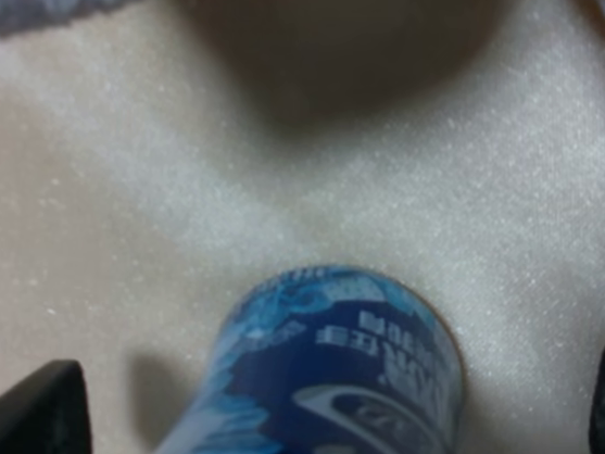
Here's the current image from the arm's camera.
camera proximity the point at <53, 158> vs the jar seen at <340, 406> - the jar seen at <340, 406>
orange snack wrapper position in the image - not in this picture
